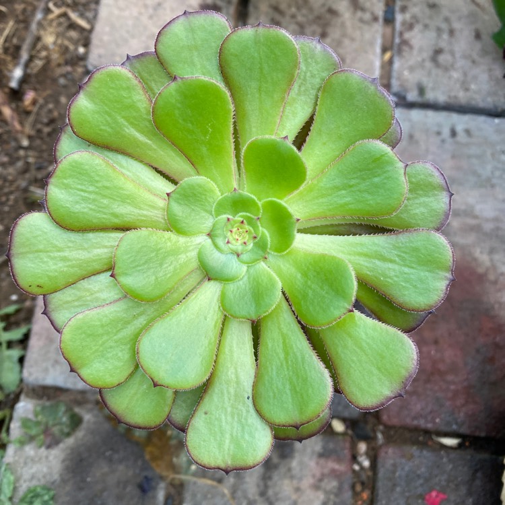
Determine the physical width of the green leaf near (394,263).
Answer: 0.034 meters
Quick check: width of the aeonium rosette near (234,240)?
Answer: 0.222 meters
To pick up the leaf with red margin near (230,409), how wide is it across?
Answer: 0.038 meters
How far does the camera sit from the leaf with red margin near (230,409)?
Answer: 0.398 meters
